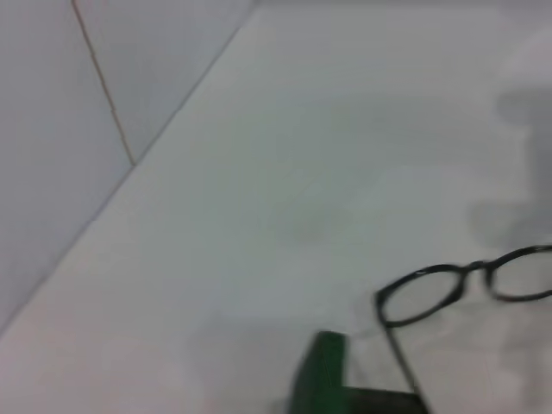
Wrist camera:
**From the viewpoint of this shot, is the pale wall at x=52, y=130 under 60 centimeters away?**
yep

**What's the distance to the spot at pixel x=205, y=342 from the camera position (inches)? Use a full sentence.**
The distance from the camera to the spot at pixel x=205, y=342 is 14.2 inches.

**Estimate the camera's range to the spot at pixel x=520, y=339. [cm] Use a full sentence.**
The distance from the camera to the spot at pixel x=520, y=339 is 34.1 centimeters.

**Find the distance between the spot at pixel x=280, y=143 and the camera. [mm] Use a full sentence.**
The spot at pixel x=280, y=143 appears at a camera distance of 503 millimeters.

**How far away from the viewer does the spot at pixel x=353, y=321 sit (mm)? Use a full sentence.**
The spot at pixel x=353, y=321 appears at a camera distance of 361 millimeters.

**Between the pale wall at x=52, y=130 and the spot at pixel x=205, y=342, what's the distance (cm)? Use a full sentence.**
Taking depth into account, the pale wall at x=52, y=130 and the spot at pixel x=205, y=342 are 18.5 centimeters apart.

